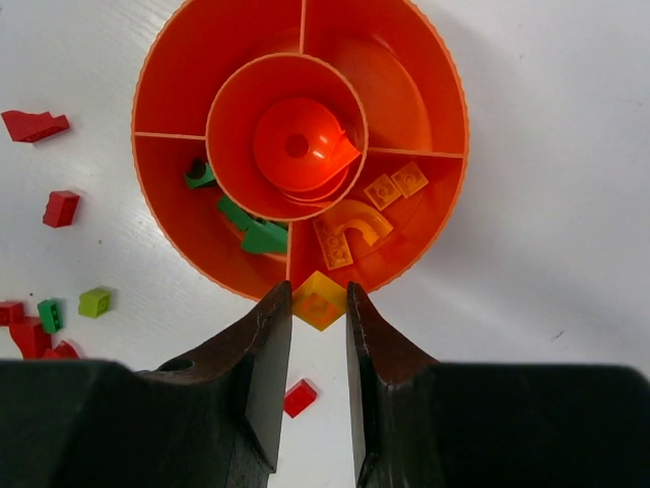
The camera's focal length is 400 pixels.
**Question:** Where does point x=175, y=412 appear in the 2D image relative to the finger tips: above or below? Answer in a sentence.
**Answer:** In the 2D image, point x=175, y=412 is below the finger tips.

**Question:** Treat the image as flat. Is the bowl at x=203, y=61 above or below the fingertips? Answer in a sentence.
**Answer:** In the image, the bowl at x=203, y=61 is above the fingertips.

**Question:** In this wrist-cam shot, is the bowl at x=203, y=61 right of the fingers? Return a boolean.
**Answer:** false

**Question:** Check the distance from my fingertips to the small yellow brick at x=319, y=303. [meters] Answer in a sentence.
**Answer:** That's about 0.005 m.

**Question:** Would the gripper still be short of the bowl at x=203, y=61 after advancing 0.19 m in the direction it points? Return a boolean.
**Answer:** false

